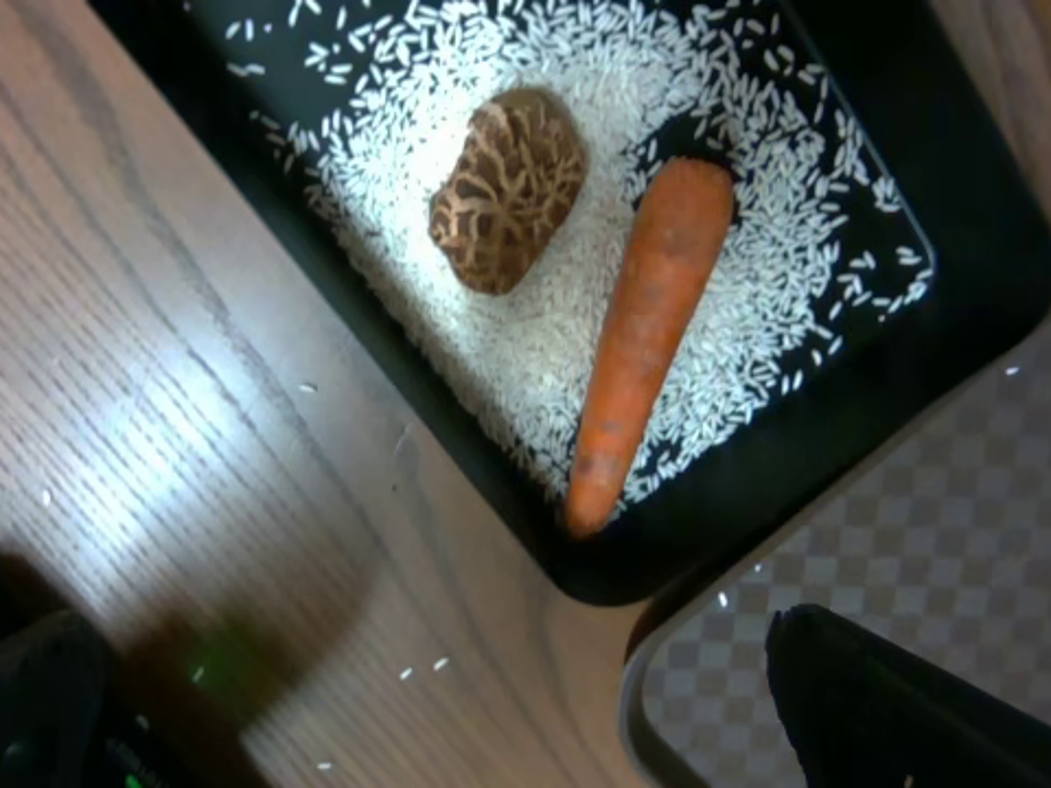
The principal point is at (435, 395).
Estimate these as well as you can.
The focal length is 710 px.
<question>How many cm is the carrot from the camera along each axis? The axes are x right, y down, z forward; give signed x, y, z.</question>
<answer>(7.7, -5.9, 22.0)</answer>
